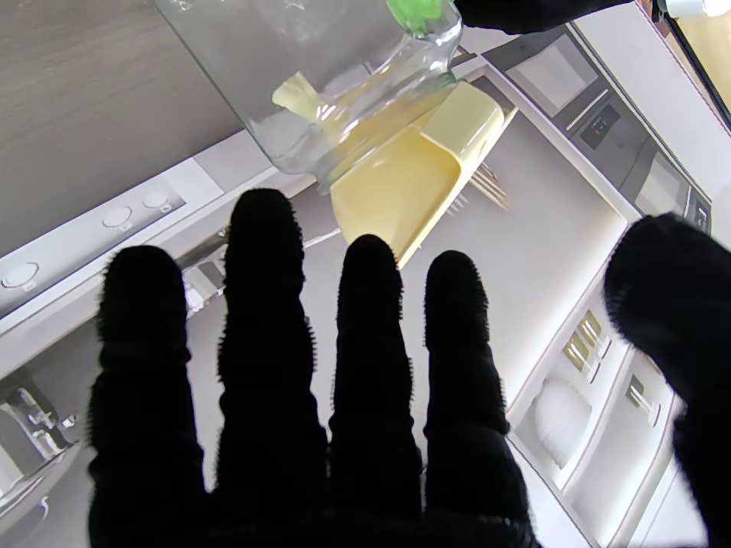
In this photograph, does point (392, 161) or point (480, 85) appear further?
point (480, 85)

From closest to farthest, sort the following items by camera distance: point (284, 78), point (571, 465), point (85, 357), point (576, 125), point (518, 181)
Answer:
point (284, 78) → point (85, 357) → point (571, 465) → point (518, 181) → point (576, 125)

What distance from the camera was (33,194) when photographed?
1.029 ft

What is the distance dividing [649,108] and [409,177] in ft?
3.669

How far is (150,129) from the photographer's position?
0.353 meters

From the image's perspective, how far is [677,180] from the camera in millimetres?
927

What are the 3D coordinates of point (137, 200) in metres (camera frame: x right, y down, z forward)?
(-0.250, -0.081, 0.438)

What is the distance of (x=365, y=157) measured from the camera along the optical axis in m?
0.192

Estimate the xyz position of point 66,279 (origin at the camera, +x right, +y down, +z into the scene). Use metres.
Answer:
(-0.294, 0.006, 0.390)

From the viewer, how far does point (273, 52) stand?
173 millimetres

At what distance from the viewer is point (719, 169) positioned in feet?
3.244

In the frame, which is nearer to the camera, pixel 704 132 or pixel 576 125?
pixel 576 125

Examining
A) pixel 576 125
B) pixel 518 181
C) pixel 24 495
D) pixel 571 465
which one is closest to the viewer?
pixel 24 495

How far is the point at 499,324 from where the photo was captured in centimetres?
56.7

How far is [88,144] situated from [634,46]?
116.5 centimetres

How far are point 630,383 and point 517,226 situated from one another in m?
0.300

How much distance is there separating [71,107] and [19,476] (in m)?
0.297

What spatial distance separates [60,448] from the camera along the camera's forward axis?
33.9 cm

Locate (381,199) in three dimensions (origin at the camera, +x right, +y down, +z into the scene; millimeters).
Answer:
(7, -34, 191)

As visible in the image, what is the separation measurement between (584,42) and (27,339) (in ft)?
3.864

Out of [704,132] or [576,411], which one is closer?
[576,411]

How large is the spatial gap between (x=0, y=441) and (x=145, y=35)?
34.2cm

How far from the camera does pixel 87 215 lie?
41.5cm
